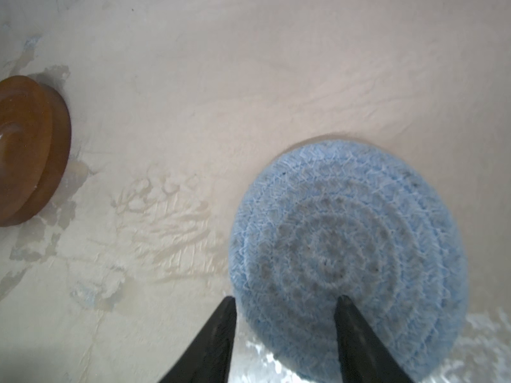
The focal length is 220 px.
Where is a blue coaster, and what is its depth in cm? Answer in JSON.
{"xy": [347, 248], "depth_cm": 10.1}
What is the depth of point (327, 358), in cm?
9.8
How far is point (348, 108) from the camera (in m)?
0.11
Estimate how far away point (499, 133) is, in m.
0.10
